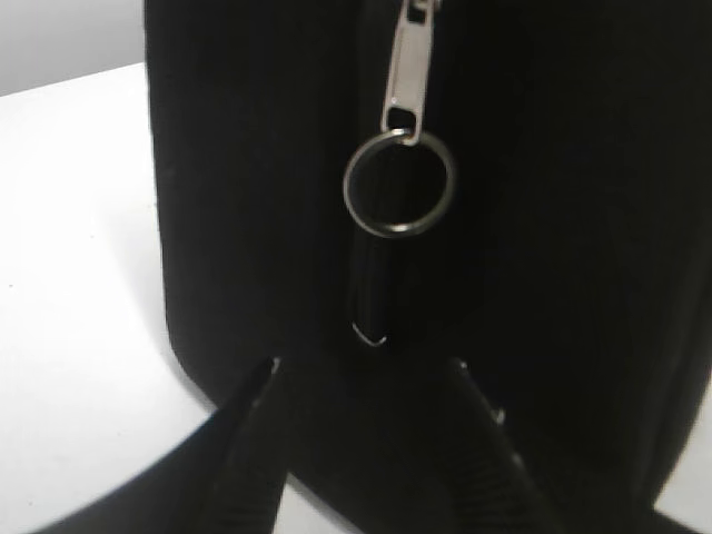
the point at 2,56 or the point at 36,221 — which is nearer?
the point at 36,221

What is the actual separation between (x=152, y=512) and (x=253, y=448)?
0.071 feet

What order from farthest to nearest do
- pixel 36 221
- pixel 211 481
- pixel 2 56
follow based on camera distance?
pixel 2 56
pixel 36 221
pixel 211 481

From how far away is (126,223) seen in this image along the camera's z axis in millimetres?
275

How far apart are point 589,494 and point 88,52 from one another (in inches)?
20.65

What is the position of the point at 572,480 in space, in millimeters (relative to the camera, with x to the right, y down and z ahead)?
(29, 31, 76)

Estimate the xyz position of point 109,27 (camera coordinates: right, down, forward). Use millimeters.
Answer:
(-216, -195, 477)

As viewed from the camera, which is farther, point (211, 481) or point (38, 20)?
point (38, 20)

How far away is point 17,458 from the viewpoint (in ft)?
0.582

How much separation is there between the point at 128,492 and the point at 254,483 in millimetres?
21

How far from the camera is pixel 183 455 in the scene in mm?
79

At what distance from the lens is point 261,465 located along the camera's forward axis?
91 millimetres

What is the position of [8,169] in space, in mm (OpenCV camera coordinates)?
(-191, -45, 300)

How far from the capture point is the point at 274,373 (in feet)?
0.350

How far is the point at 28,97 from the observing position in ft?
1.201

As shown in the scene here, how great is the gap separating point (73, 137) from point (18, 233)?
0.301 feet

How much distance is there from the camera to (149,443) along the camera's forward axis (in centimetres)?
18.5

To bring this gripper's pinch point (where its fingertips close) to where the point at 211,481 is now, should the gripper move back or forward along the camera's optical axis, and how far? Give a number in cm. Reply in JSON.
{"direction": "back", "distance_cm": 4.8}

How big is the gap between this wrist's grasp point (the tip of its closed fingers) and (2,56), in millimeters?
463

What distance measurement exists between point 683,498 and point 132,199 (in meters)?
0.273

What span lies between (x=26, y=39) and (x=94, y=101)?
13.6cm

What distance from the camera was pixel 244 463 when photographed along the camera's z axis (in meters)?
0.079

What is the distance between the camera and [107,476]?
0.176 meters

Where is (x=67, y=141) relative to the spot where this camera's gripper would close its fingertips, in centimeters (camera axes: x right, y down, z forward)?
(-17.4, -9.7, 20.4)

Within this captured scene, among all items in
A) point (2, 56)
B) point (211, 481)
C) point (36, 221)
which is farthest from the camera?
point (2, 56)
